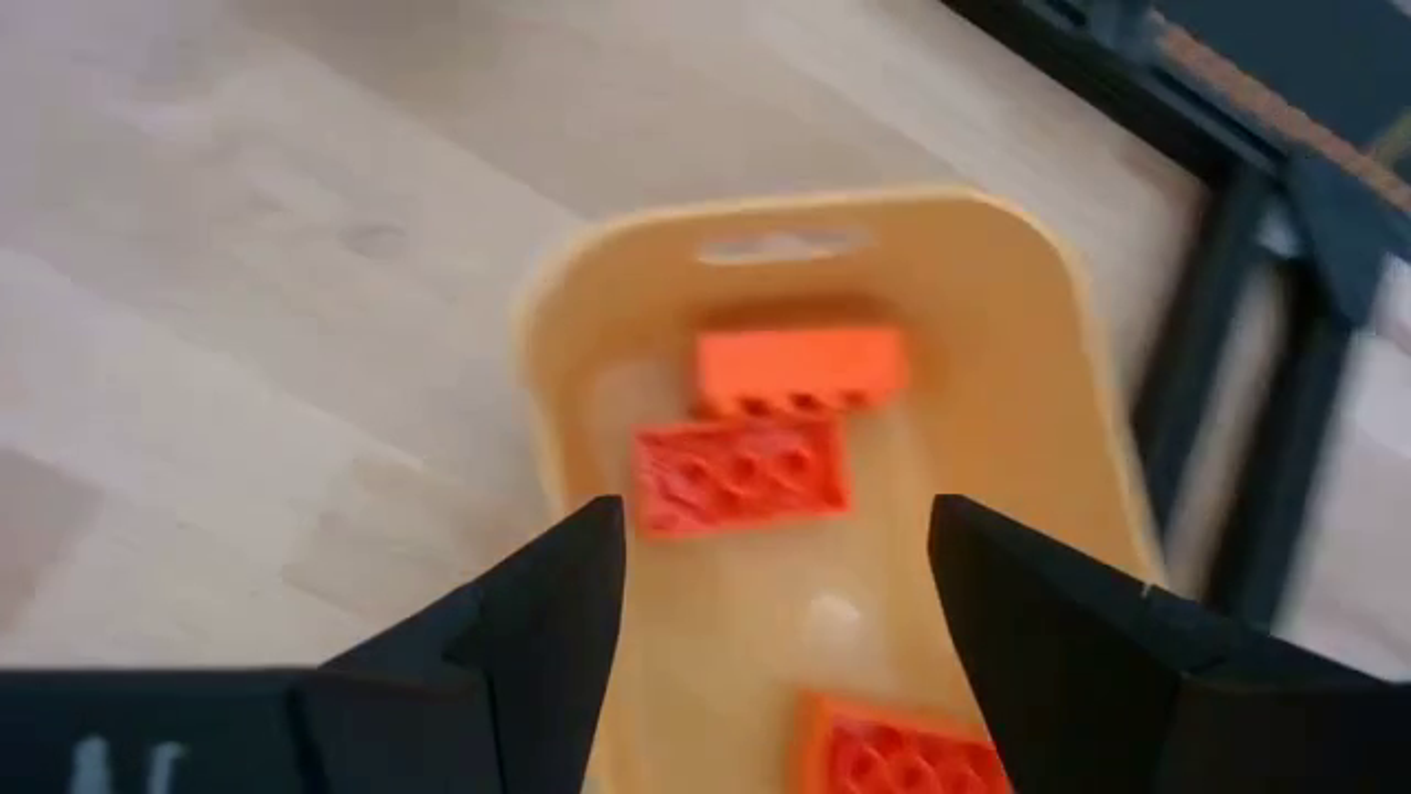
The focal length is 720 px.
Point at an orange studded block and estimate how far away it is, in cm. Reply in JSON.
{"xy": [733, 475], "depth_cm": 20.2}
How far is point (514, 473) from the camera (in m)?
0.219
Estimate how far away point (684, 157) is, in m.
0.247
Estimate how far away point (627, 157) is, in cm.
24.2
